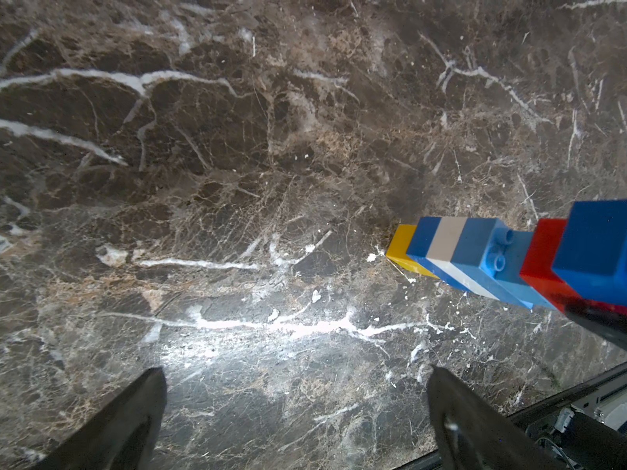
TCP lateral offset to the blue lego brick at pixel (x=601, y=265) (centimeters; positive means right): +11.6
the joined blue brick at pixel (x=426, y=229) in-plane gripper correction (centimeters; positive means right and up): (+9.9, +0.1)
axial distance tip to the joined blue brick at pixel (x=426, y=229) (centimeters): 12.0
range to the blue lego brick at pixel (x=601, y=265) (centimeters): 10.0
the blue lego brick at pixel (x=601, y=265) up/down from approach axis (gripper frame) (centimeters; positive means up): +3.3
